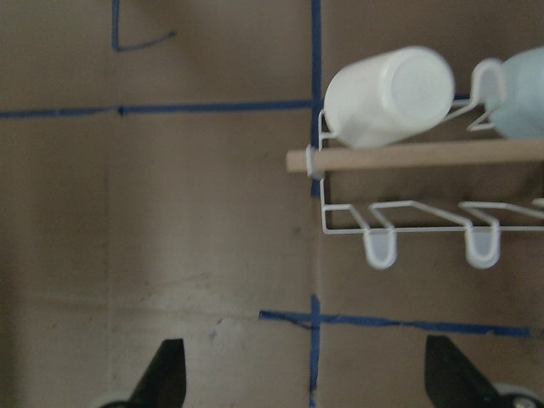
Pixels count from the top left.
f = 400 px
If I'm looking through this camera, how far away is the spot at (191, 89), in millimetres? 460 mm
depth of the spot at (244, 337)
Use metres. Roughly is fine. 0.45 m
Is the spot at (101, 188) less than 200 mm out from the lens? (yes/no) no
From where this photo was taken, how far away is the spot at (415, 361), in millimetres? 418 mm
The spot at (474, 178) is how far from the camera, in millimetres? 404 mm
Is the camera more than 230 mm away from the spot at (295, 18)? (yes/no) yes
